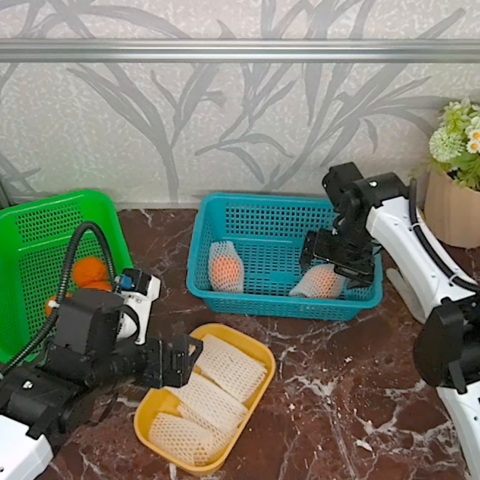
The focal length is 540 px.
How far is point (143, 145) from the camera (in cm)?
114.8
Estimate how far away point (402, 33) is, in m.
0.961
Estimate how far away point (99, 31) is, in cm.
95.1
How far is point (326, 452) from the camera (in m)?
0.877
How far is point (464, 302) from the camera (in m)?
0.666
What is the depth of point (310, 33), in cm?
96.5
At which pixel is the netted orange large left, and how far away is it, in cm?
(226, 273), 102.7 cm
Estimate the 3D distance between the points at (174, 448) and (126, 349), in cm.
26.7
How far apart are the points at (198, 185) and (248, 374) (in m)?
0.497
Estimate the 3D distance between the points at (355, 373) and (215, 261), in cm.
33.5
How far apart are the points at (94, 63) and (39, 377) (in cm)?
67.0
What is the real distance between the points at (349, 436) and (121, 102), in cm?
75.2
